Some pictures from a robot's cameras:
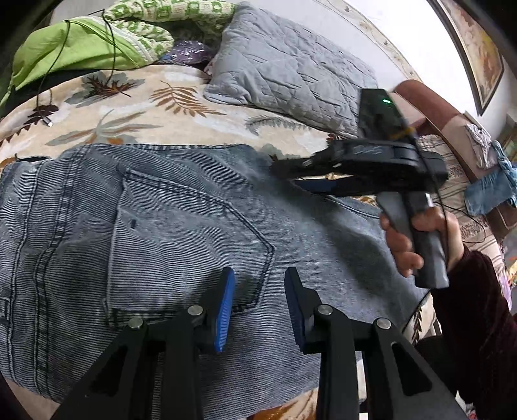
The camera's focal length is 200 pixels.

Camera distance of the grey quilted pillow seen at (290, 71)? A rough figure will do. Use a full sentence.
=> From the viewpoint of this photo, the grey quilted pillow seen at (290, 71) is 37 cm away.
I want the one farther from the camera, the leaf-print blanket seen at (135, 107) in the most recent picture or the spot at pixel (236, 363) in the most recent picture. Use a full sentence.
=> Between the leaf-print blanket seen at (135, 107) in the most recent picture and the spot at pixel (236, 363) in the most recent picture, the one lying at greater depth is the leaf-print blanket seen at (135, 107) in the most recent picture.
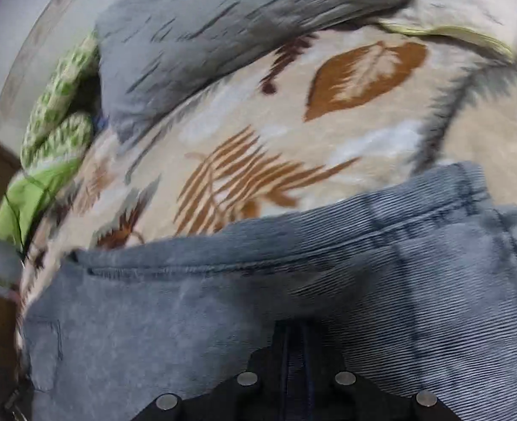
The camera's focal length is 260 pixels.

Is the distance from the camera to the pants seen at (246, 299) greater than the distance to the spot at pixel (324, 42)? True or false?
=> False.
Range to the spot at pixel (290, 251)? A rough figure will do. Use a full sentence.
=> The spot at pixel (290, 251) lies at roughly 13 cm from the camera.
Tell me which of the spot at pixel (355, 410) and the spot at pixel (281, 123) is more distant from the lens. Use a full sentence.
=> Of the two, the spot at pixel (355, 410) and the spot at pixel (281, 123), the farther is the spot at pixel (281, 123).
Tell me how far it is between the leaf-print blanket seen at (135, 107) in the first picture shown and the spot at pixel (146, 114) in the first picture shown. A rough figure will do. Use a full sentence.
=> The estimated distance from the spot at pixel (146, 114) in the first picture shown to the leaf-print blanket seen at (135, 107) in the first picture shown is 4 cm.
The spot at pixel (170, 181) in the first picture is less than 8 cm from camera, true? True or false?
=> False.
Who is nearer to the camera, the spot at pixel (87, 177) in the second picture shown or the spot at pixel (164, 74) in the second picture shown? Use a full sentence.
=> Of the spot at pixel (87, 177) in the second picture shown and the spot at pixel (164, 74) in the second picture shown, nearest the camera position is the spot at pixel (164, 74) in the second picture shown.
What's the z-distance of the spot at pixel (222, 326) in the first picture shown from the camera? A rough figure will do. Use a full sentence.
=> The spot at pixel (222, 326) in the first picture shown lies at roughly 8 cm from the camera.
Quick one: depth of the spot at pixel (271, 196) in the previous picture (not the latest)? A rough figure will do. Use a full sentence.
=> The camera sees the spot at pixel (271, 196) in the previous picture (not the latest) at a depth of 22 cm.
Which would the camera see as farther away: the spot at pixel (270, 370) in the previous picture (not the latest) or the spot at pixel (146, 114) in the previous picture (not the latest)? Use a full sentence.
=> Between the spot at pixel (270, 370) in the previous picture (not the latest) and the spot at pixel (146, 114) in the previous picture (not the latest), the greater distance from the camera belongs to the spot at pixel (146, 114) in the previous picture (not the latest).
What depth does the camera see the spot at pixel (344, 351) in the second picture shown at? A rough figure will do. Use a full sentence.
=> Seen from the camera, the spot at pixel (344, 351) in the second picture shown lies at a depth of 9 cm.
